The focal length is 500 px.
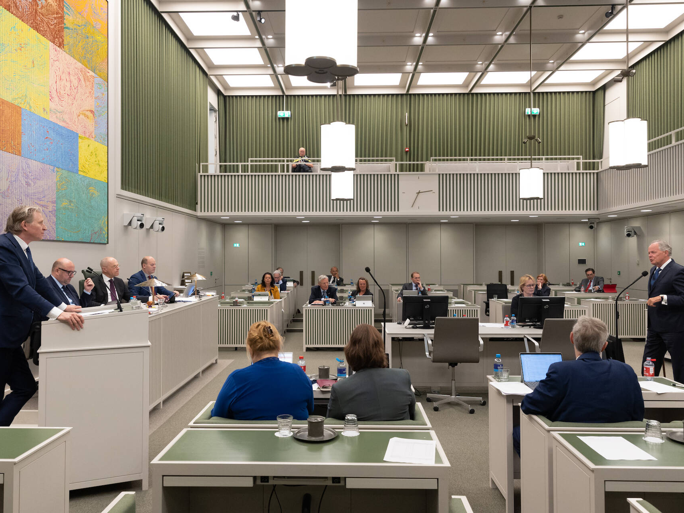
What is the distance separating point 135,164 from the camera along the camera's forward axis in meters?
8.75

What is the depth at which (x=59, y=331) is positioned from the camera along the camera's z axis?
10.8 feet

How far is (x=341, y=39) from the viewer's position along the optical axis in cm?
228

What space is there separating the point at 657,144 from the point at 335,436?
41.5 ft

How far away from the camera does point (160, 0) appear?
9973 mm

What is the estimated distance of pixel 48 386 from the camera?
326 cm

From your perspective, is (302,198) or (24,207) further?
(302,198)

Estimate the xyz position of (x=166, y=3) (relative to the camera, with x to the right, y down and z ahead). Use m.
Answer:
(-3.53, -5.10, 9.97)

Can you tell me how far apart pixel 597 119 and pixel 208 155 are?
11.5 m

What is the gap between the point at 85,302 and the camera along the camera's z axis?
5.73 meters

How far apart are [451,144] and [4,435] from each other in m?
14.5

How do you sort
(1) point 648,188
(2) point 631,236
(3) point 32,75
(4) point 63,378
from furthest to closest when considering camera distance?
(2) point 631,236, (1) point 648,188, (3) point 32,75, (4) point 63,378

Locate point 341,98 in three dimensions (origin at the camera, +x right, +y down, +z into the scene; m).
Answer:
(-0.02, -4.87, 15.37)

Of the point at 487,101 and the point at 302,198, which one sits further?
the point at 487,101

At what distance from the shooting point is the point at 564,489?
94.7 inches

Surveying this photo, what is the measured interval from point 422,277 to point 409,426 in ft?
41.6

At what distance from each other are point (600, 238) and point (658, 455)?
13.9m

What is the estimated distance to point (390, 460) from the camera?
2069 millimetres

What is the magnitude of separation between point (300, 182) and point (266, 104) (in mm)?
4008

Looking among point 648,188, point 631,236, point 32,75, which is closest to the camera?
point 32,75

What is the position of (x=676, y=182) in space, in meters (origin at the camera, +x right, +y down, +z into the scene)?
(6.28, -1.40, 9.49)

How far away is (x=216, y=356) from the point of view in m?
8.26

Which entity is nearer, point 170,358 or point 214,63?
point 170,358
